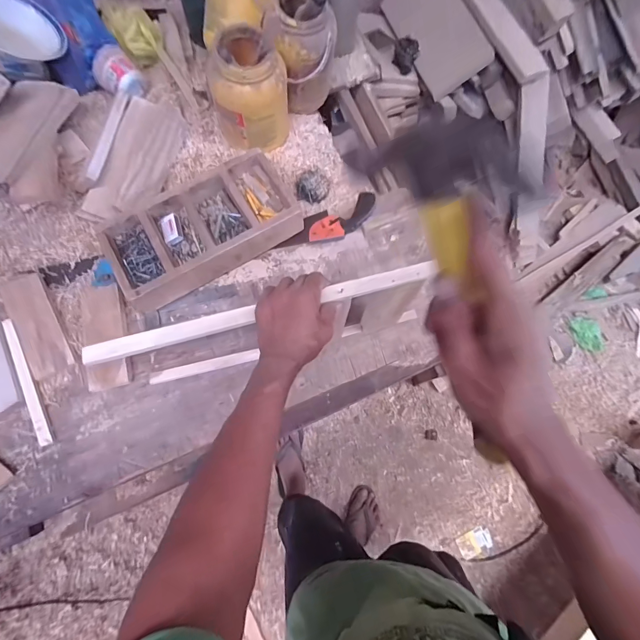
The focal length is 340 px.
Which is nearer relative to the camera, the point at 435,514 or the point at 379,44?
the point at 379,44

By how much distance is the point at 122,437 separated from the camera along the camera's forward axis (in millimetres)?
642

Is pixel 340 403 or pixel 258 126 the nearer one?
pixel 258 126

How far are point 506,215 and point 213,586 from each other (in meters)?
1.633

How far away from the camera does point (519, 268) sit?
1.495m

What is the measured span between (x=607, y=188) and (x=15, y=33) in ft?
7.134

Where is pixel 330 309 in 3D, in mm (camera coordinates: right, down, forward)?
(14, -14, 480)

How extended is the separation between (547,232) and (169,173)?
60.02 inches

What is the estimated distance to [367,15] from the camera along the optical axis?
3.799 ft

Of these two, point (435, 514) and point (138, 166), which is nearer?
point (138, 166)

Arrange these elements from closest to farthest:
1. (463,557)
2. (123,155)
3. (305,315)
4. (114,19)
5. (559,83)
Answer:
(305,315) < (123,155) < (114,19) < (559,83) < (463,557)

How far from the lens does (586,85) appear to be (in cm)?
109.4

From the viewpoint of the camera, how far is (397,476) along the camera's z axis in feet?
4.434

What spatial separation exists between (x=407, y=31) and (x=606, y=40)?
2.059 feet

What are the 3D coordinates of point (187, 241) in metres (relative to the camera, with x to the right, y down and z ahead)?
(-0.275, -0.164, 0.711)

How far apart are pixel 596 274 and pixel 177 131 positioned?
5.432 ft

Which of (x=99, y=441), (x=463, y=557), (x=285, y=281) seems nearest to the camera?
(x=285, y=281)

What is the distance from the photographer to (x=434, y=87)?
108.1 centimetres

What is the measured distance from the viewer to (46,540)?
0.911m

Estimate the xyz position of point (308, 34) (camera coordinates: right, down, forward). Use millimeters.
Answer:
(-23, -579, 695)

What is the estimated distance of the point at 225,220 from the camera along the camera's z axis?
2.414ft

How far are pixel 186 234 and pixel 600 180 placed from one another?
1.896m

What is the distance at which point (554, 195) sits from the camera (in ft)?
5.195
